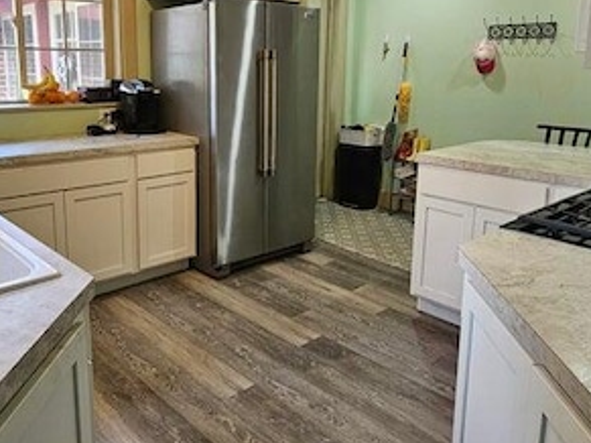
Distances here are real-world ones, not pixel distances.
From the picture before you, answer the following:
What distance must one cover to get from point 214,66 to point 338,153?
228cm

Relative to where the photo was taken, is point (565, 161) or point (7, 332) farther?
point (565, 161)

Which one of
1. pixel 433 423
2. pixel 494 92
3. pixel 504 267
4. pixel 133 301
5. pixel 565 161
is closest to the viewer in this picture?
pixel 504 267

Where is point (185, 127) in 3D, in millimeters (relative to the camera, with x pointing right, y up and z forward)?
(-709, 619, 3347)

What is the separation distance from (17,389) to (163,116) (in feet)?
9.21

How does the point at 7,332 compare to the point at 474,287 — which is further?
the point at 474,287

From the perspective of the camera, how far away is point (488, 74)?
14.4ft

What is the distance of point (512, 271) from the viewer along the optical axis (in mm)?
1291

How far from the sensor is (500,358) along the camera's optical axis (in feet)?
4.04

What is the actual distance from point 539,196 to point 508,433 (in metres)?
1.50

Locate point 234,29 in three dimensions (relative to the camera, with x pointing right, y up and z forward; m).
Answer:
(-0.37, 1.16, 3.08)

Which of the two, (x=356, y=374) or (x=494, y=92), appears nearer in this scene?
(x=356, y=374)

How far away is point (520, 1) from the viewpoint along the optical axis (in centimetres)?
411

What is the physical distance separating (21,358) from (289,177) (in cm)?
292

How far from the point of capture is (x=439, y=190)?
9.17 ft

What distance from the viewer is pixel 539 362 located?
103cm

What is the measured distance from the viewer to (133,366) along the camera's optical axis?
8.05 feet

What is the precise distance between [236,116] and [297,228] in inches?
38.0

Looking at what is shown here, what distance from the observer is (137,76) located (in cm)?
351

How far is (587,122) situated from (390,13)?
188cm

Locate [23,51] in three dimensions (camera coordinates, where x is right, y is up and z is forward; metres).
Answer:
(-1.66, 1.04, 3.06)

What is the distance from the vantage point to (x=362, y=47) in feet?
16.9

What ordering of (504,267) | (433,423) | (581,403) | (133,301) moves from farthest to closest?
1. (133,301)
2. (433,423)
3. (504,267)
4. (581,403)
